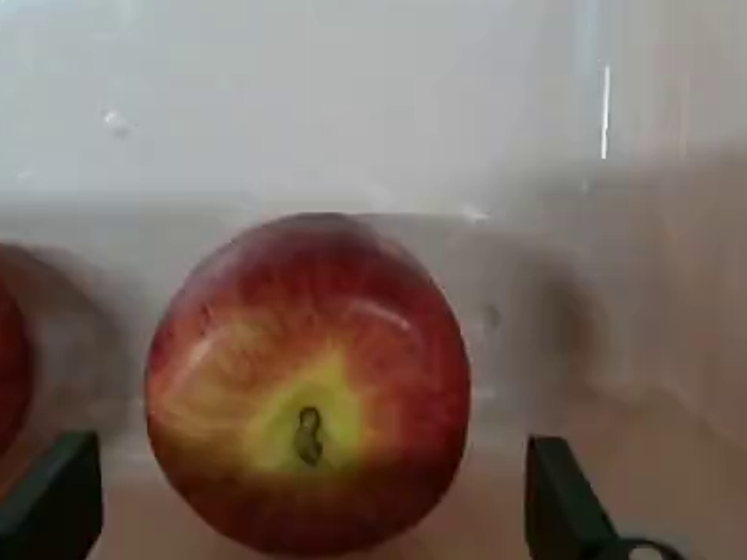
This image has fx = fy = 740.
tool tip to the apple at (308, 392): 0.016 m
